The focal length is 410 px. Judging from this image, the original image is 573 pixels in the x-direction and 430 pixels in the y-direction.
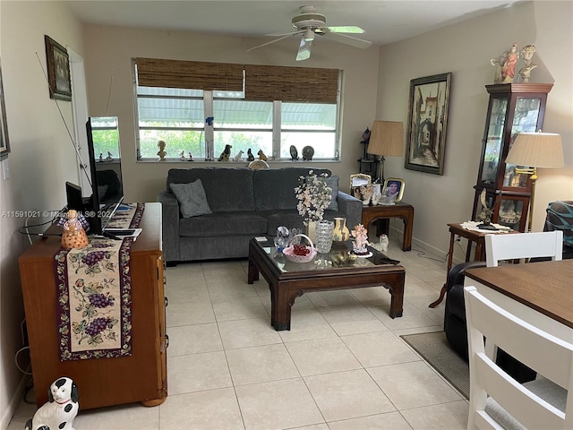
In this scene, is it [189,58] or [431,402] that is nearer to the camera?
[431,402]

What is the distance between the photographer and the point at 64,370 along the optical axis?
76.8 inches

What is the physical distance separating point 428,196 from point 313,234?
2.06 m

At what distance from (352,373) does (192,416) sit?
94cm

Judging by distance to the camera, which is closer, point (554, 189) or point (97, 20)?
point (554, 189)

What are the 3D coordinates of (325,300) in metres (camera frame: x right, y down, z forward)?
(0.33, 0.72, 3.43)

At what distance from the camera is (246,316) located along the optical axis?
122 inches

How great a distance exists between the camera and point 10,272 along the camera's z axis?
209cm

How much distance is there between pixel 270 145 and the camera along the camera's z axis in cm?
581

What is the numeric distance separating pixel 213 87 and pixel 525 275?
4.48 m

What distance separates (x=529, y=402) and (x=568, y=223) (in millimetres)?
1926

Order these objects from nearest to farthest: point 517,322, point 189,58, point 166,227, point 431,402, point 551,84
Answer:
point 517,322, point 431,402, point 551,84, point 166,227, point 189,58

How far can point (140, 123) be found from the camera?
5293 mm

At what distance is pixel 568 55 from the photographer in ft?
10.2

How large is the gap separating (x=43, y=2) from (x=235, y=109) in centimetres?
276

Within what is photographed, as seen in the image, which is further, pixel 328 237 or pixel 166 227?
pixel 166 227

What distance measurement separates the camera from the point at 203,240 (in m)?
4.12

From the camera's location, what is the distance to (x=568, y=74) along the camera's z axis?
312 centimetres

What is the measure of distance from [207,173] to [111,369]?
283cm

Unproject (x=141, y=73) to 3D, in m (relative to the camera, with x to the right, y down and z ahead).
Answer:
(-1.80, -1.77, 5.11)

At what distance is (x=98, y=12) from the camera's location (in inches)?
167

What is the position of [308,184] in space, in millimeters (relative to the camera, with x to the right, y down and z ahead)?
(179, -245, 3346)

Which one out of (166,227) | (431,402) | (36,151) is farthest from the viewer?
(166,227)
